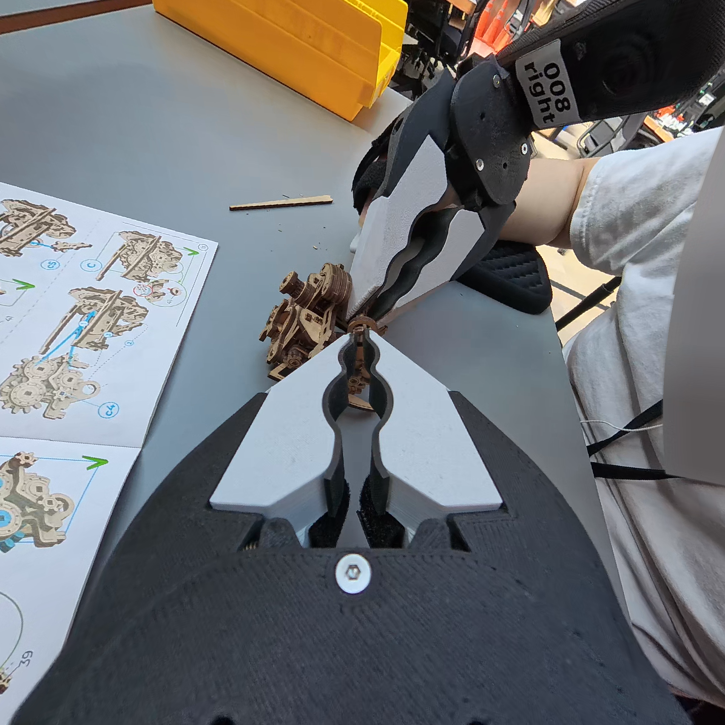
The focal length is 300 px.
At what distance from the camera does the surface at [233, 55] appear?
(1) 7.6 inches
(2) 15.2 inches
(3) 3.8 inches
(2) 15.2 inches
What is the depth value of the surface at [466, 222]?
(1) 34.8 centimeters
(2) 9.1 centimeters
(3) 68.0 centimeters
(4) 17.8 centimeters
(4) 17.8 centimeters
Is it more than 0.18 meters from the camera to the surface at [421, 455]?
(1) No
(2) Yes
(1) No
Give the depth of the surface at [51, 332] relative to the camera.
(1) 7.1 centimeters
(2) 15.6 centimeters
(2) 15.6 centimeters
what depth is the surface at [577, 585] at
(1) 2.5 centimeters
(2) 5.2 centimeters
(2) 5.2 centimeters
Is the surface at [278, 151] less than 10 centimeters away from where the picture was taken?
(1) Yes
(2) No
(2) No
